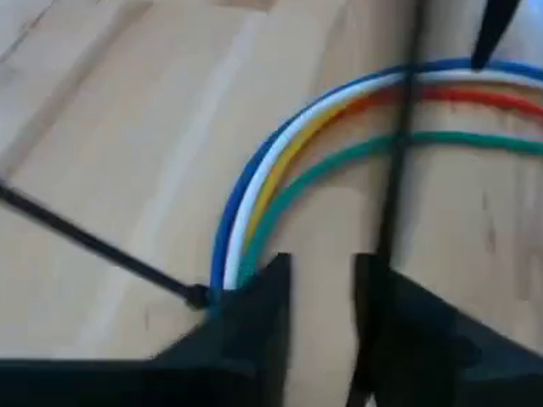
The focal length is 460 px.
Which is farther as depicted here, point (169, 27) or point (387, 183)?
point (169, 27)

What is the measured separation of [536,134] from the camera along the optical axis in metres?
0.197

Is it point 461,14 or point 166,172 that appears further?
point 461,14

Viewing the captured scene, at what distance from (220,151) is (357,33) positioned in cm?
10.5

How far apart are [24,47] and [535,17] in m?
0.280

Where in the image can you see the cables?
(292, 151)

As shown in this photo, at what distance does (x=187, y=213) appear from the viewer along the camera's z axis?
0.185 m

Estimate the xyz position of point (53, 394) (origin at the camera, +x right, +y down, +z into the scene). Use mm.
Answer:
(-16, 14, 35)

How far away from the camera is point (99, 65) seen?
24.1 cm

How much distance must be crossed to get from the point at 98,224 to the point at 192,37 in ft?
0.399

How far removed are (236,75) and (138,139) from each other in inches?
2.32

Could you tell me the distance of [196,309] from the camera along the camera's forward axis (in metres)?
0.160

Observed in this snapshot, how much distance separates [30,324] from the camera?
0.528ft

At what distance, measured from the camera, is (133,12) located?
0.877 feet

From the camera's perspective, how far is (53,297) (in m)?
0.167

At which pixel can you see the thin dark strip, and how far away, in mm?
(376, 271), 93 mm

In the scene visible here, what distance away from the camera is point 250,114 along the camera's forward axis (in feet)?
0.704

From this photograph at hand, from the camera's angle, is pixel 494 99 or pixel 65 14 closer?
pixel 494 99

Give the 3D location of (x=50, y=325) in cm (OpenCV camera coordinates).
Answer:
(-7.6, 4.2, 16.0)
